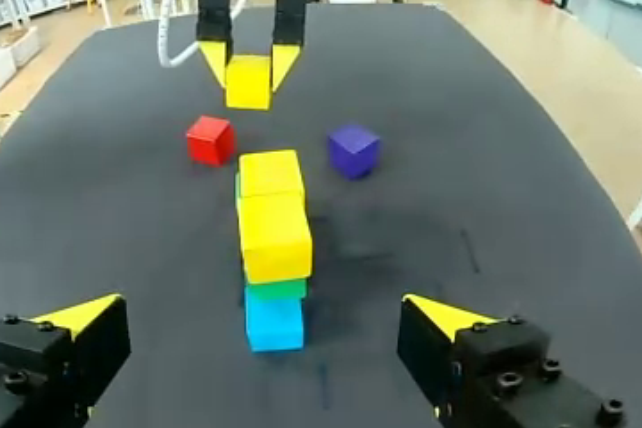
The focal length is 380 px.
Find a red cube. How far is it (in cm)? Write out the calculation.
Pixel: (213, 136)
Opposite edges: (188, 140), (234, 140)
Apparent size = 234 - 188 = 46 px
True size ≈ 4.1 cm
Depth = focal length × true size / apparent size = 380 × 4.1 / 46 = 33.9 cm
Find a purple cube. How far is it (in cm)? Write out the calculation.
Pixel: (355, 147)
Opposite edges: (353, 125), (353, 177)
Apparent size = 177 - 125 = 52 px
True size ≈ 4.3 cm
Depth = focal length × true size / apparent size = 380 × 4.3 / 52 = 31.4 cm
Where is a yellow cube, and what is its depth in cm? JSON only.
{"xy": [275, 236], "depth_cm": 16.1}
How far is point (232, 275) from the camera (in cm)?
24.6
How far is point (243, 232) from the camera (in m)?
0.163
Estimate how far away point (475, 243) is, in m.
0.249
